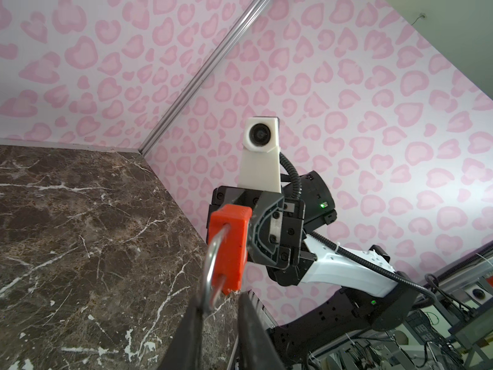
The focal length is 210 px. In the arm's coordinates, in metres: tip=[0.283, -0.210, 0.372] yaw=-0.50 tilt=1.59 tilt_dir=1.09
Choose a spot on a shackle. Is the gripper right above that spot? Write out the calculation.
Shackle: at (210, 267)
Spot straight below the gripper: (217, 307)
Gap right in the image ≈ -0.011 m
Gap up in the image ≈ 0.009 m
Image right, in the arm's axes = (cos(yaw), sin(yaw)) = (cos(-0.50), sin(-0.50)) = (0.878, -0.479)
Image up, in the arm's axes = (-sin(yaw), cos(yaw)) = (0.479, 0.878)
Move = gap right × image right + gap up × image up = -0.011 × (0.878, -0.479) + 0.009 × (0.479, 0.878) = (-0.005, 0.013) m
Target = tip + move = (0.283, -0.210) + (-0.005, 0.013) = (0.278, -0.197) m
Distance to move = √((-0.005)² + 0.013²) = 0.014 m
Lined up (within 0.02 m)? 0.014 < 0.02, so yes
